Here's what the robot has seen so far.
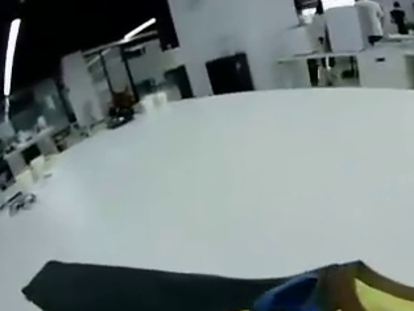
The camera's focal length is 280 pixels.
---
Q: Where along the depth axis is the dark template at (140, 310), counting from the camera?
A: It's about 0.26 m away.
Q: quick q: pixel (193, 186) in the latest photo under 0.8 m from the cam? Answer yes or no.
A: Yes.
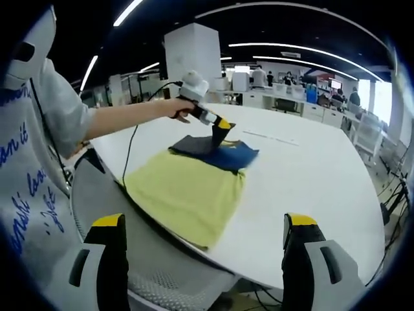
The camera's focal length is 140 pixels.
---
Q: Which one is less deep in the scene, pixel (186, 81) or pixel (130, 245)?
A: Pixel (130, 245) is in front.
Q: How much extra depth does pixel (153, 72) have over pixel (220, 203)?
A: Looks like 4.99 m.
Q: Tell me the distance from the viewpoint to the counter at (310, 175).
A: I'd say 0.35 m.
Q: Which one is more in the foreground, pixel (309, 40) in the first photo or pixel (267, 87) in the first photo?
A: It looks like pixel (309, 40) in the first photo is nearer.
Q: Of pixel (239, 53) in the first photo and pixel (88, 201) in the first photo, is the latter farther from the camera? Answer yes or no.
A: No.
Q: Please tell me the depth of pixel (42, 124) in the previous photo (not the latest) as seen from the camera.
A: That's 5.01 m.
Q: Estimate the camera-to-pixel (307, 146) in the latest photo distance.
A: Pixel (307, 146) in the latest photo sits about 0.51 m away.
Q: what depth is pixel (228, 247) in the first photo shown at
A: The camera is 0.32 m from pixel (228, 247) in the first photo shown.
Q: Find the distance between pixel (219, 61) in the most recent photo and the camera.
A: 3.07 m, roughly.
